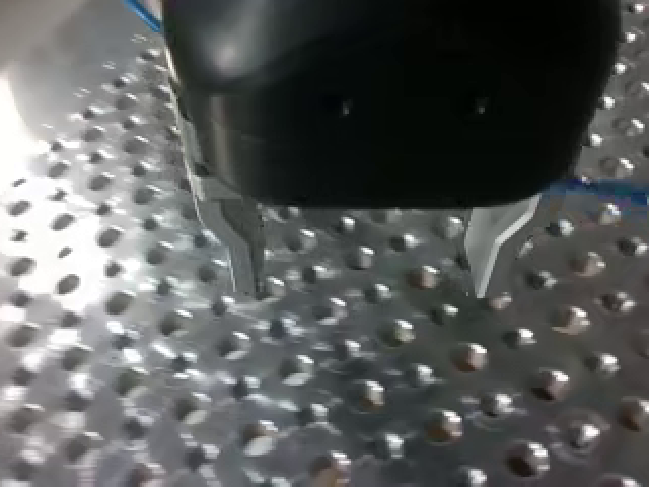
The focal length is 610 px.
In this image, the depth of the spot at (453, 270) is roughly 17.7 centimeters.
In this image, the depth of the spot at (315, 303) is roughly 17.7 centimeters.
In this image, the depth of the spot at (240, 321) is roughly 17.6 centimeters.
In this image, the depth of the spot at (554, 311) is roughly 16.4 centimeters.
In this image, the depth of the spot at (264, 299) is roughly 18.0 centimeters.
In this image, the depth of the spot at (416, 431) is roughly 14.9 centimeters.
